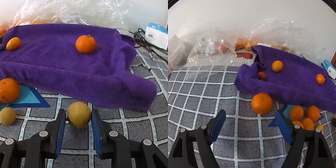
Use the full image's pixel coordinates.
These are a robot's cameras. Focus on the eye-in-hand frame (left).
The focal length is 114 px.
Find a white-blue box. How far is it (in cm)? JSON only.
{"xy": [157, 35], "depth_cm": 27.8}
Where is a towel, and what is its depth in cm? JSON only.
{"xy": [67, 65], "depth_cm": 20.6}
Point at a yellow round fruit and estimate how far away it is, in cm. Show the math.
Location: (79, 114)
Opposite edges: (67, 116), (91, 113)
Size in pixels = √((91 − 67)² + (116 − 113)²) = 24 px
Physical size ≈ 2.4 cm
Depth = focal length × physical size / size in pixels = 114 × 2.4 / 24 = 11.4 cm
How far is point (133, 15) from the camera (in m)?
0.374
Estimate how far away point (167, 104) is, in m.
0.134
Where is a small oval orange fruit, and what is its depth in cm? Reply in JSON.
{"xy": [13, 43], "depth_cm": 24.2}
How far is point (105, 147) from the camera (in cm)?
6.6
